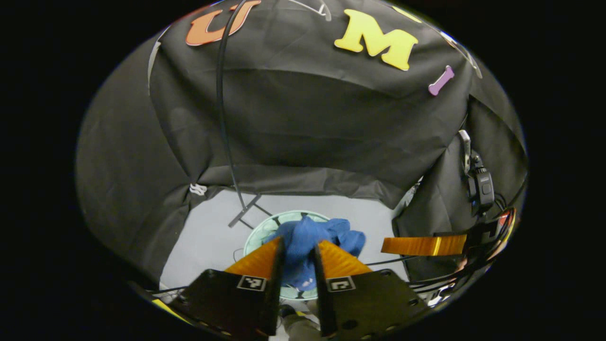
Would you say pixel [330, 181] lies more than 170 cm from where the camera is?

no

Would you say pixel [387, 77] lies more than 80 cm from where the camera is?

no

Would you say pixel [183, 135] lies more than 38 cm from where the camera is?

yes

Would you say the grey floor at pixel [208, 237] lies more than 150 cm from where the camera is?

no

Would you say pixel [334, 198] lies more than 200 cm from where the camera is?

no

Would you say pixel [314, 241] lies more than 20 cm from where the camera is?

no

